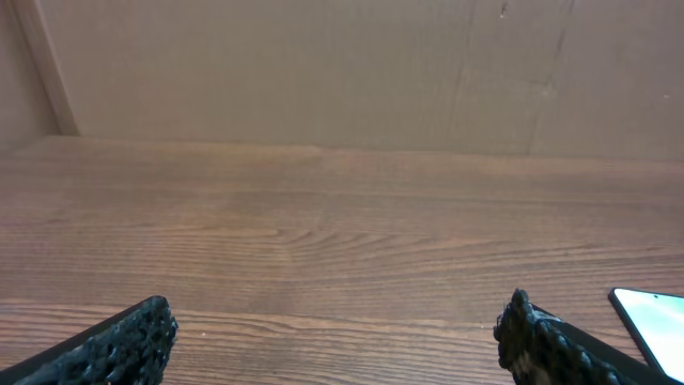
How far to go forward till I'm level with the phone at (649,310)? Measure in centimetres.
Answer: 15.8 centimetres
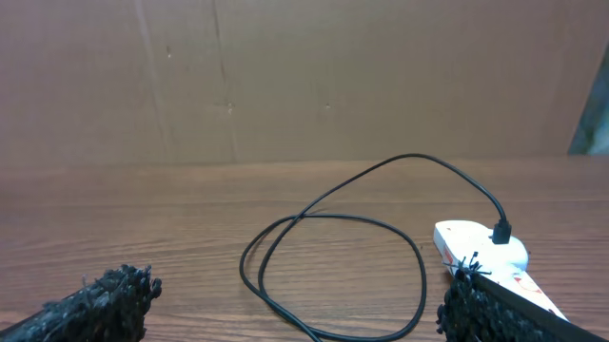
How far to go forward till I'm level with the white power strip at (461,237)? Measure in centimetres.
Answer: 19.1 centimetres
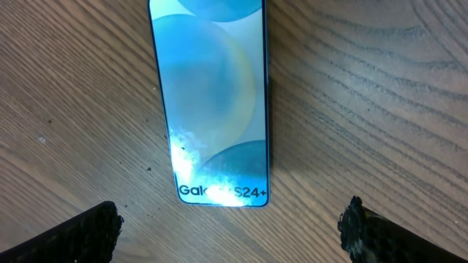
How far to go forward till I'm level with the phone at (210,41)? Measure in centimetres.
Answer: 8.9 centimetres
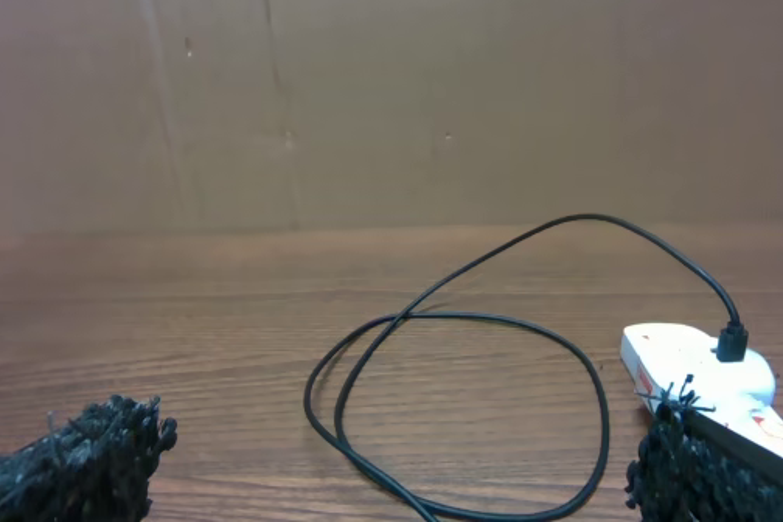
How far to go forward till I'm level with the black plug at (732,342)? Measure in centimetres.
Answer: 16.6 centimetres
